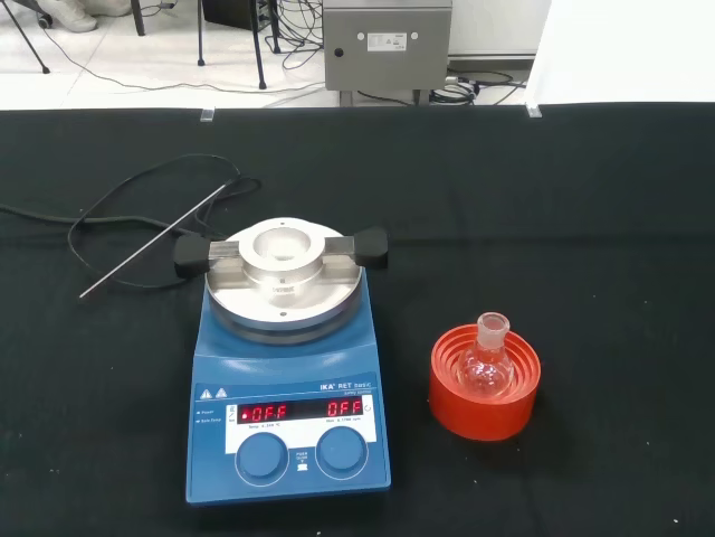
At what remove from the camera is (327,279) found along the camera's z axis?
61.2 cm

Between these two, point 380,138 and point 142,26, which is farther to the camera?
point 142,26

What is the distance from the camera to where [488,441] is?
593 millimetres

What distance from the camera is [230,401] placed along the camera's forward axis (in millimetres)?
561

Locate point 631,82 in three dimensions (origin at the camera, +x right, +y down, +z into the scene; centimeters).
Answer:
(78.3, -54.1, 198.9)

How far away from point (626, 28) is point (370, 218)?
1.472 meters

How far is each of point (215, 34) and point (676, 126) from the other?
234.8cm

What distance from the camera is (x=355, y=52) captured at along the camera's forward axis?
2.211 meters

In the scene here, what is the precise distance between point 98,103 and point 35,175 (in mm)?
1706

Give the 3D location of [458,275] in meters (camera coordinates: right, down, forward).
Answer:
(0.109, 0.007, 0.759)

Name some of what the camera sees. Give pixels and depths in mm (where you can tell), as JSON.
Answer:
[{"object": "red ribbed stand", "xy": [484, 418], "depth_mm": 576}, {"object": "small glass flask", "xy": [486, 360]}, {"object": "blue stirrer hotplate", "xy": [293, 379], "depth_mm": 573}]

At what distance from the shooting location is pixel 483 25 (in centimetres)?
263.5

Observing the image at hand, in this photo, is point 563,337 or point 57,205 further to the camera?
point 57,205

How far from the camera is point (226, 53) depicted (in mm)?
2806

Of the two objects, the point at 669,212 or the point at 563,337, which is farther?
the point at 669,212

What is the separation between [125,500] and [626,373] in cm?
46.1

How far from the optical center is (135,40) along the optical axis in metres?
2.878

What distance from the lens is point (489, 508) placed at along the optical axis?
1.791ft
